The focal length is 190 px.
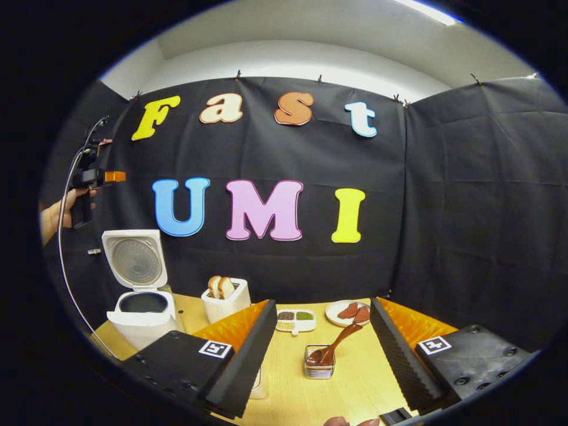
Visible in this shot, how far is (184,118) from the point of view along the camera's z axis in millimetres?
832

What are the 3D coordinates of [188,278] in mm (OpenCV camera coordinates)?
(-523, 380, 857)

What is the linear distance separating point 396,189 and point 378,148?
0.28 meters

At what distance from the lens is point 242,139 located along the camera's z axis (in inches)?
33.92

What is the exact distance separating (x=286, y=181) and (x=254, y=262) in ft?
1.51

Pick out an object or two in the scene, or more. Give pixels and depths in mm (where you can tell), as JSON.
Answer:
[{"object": "white toaster", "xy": [225, 299], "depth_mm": 562}, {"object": "wooden spoon", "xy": [336, 345]}, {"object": "white rice cooker", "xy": [139, 316]}, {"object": "wire chopstick holder", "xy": [320, 370]}, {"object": "wooden table", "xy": [349, 390]}]

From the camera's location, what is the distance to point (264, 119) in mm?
862

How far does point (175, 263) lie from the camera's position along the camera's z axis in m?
0.85

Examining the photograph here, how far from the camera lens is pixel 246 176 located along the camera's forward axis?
86.8 centimetres

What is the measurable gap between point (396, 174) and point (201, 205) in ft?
3.43

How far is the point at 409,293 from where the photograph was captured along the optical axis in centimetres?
76.6

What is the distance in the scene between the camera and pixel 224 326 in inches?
3.90

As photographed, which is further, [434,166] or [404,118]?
[404,118]

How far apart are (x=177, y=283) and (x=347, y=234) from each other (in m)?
0.96

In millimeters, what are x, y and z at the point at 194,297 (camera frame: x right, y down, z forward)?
(-471, 460, 785)

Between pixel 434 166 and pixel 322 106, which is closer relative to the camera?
pixel 434 166

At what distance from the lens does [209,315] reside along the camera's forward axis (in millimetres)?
538

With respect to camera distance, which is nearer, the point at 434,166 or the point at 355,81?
the point at 434,166
